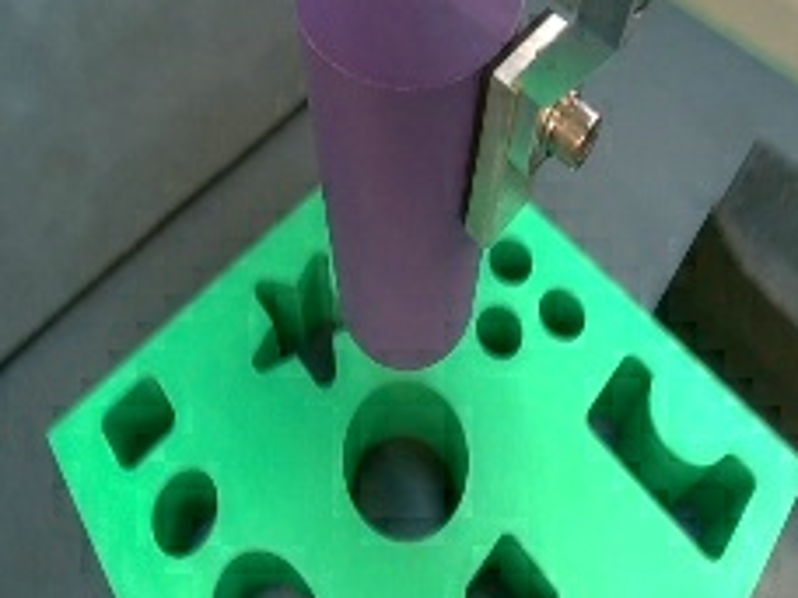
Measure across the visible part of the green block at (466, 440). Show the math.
Physical span ≈ 31.1 cm
Edge pixels: (54, 440), (782, 440)
Span in the image = 782 − 54 = 728 px
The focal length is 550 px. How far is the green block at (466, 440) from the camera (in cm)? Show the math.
Depth = focal length × physical span / span in the image = 550 × 31.1 / 728 = 23.5 cm
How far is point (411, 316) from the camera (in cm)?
15.8
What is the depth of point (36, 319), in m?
0.31
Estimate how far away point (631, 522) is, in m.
0.21
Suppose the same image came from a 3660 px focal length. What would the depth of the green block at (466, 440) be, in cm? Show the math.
Depth = focal length × physical span / span in the image = 3660 × 31.1 / 728 = 156.4 cm
